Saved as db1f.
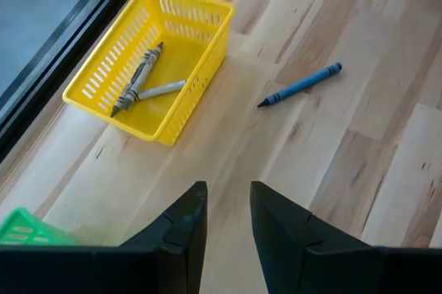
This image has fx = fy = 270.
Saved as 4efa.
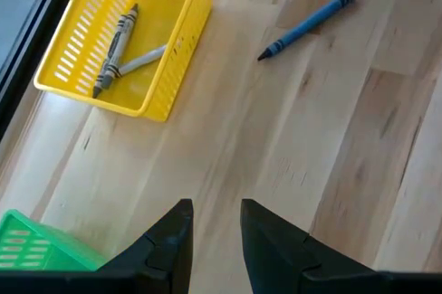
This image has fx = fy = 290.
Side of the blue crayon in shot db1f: right.
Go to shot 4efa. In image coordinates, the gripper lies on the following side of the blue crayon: left.
